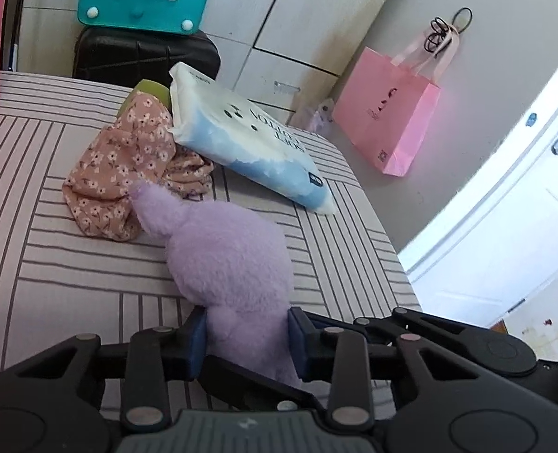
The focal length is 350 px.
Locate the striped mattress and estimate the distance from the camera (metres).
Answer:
(8, 235), 0.144 metres

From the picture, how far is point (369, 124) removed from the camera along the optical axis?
0.890m

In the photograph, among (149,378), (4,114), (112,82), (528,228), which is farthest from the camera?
(528,228)

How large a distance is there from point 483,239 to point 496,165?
276mm

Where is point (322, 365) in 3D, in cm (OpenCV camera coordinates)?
(1.5, 4.5, 10.7)

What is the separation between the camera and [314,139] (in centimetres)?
37.7

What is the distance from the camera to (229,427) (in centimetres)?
5.3

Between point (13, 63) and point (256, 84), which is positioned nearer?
point (13, 63)

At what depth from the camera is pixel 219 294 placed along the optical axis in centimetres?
14.5

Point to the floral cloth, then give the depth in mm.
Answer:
(121,174), 172 mm

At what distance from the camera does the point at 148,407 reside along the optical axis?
59 mm

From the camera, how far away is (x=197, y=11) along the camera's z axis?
0.686 meters

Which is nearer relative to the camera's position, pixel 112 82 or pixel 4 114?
pixel 4 114

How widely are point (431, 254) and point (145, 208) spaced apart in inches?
34.10

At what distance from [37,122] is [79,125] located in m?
0.033

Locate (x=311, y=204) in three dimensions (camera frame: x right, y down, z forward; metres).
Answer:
(0.025, -0.017, 0.266)

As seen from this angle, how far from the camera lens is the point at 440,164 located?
764mm

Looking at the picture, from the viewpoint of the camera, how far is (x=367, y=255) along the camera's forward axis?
0.912 feet

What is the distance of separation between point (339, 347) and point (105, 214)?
13.6 cm
